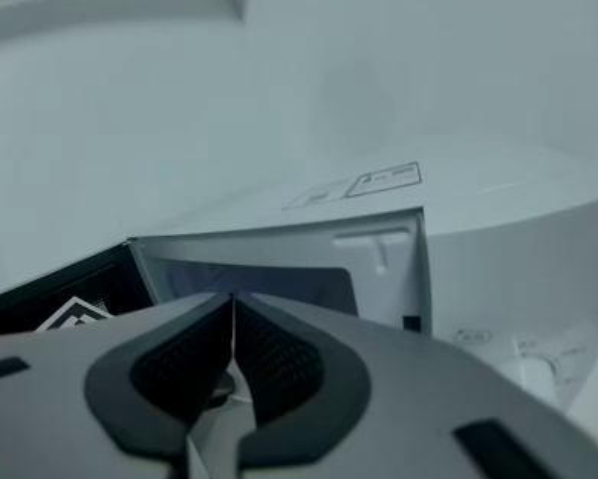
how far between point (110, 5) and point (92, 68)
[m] 0.224 m
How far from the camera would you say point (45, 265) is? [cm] 29.2 cm
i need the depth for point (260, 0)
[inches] 18.0 in
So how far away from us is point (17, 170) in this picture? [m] 0.225 m
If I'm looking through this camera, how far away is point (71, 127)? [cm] 28.7 cm
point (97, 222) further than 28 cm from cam yep
